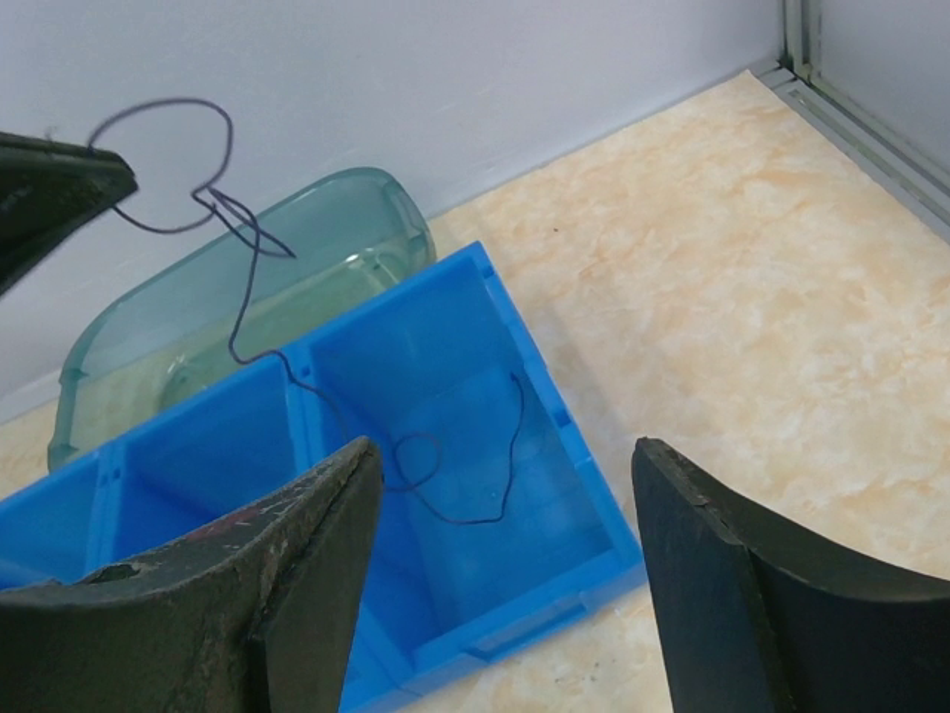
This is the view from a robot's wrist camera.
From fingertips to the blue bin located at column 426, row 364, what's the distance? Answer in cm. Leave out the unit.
35.1
